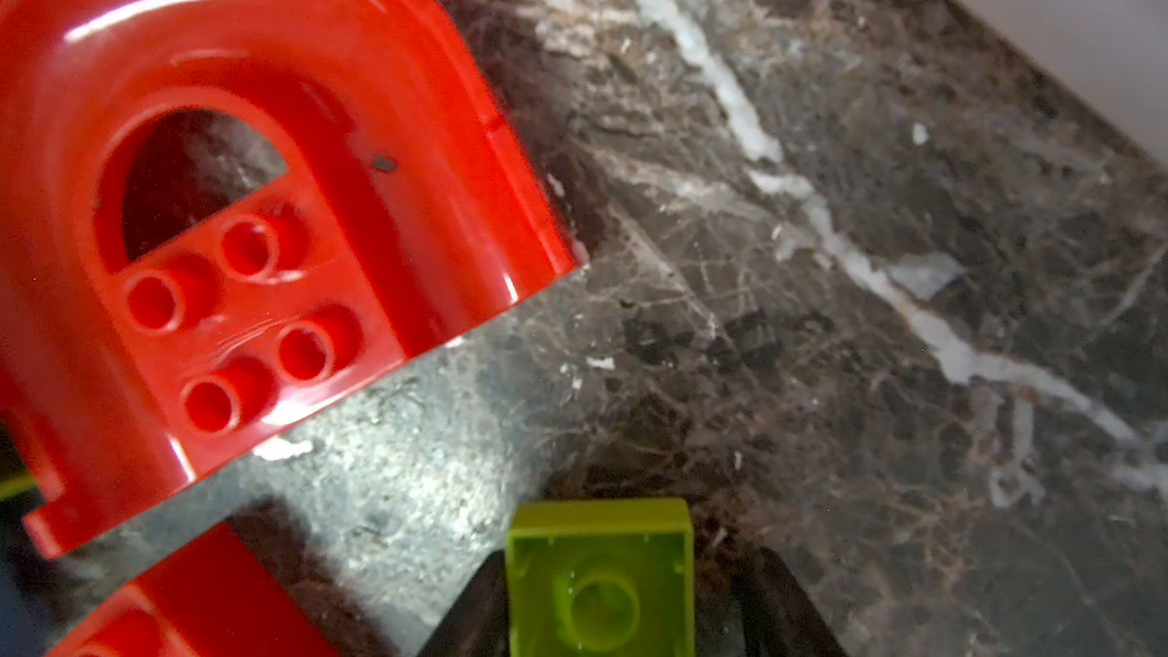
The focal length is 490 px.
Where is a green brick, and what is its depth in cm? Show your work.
Position in the image: (602, 633)
Endpoints: (511, 610), (693, 607)
Apparent size = √((693 - 511)² + (610 - 607)²) = 182 px
Real size ≈ 3.1 cm
Distance from the camera = focal length × real size / apparent size = 490 × 3.1 / 182 = 8.3 cm
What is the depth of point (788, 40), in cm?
8.9
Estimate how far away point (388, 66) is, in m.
0.08
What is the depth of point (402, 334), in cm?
7.5
